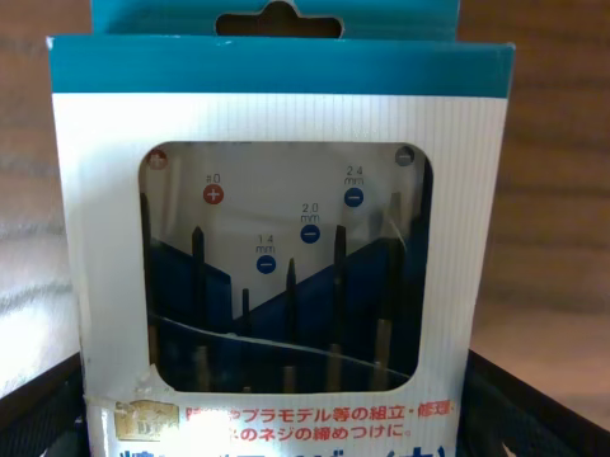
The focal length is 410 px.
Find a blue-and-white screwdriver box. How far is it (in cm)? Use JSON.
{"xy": [281, 139], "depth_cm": 6.4}
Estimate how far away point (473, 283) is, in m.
0.07
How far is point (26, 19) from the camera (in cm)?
7.9
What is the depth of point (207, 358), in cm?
7.2
